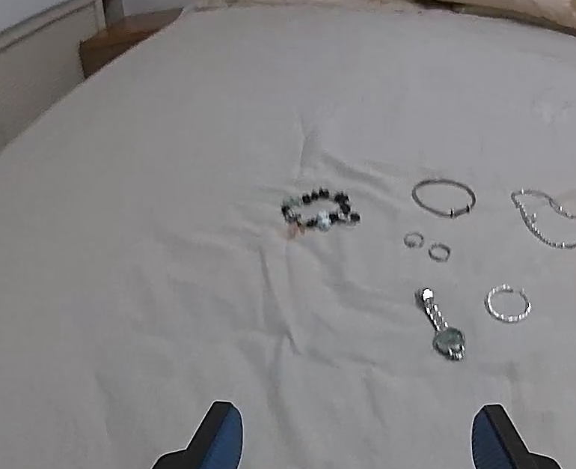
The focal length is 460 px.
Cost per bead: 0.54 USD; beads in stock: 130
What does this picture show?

Several pieces of jewellery, including bracelets, rings and what looks like a watch, are laid out on a pale sheet, with two dark gripper fingertips at the bottom edge.

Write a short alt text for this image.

Small jewellery items spread out on a pale, wrinkled sheet in front of a gripper.

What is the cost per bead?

0.54 USD

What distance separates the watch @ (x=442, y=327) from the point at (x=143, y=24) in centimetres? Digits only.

183.6

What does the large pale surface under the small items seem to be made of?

Fabric, like a bed sheet

